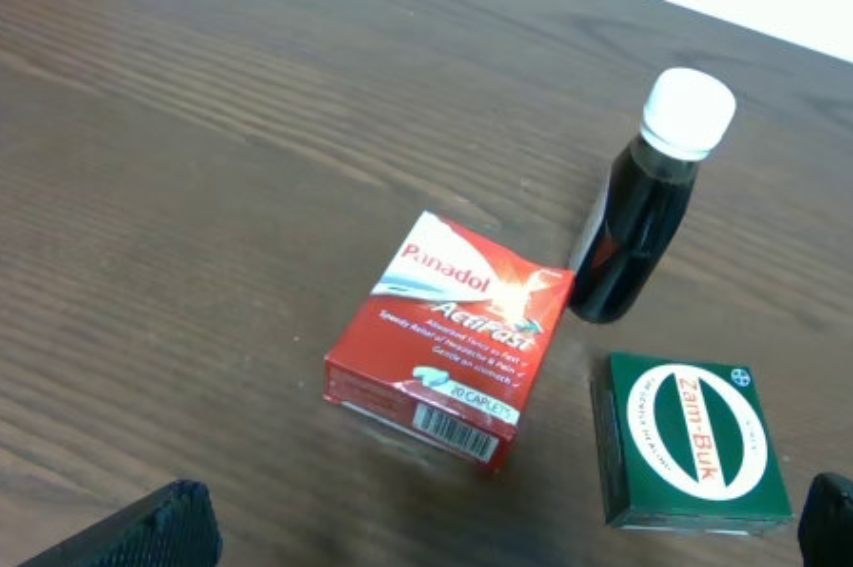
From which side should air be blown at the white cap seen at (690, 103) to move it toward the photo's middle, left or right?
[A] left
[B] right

B

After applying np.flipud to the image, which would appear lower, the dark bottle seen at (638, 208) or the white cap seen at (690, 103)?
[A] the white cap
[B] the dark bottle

A

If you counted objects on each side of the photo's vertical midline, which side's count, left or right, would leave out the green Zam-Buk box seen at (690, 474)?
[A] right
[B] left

B

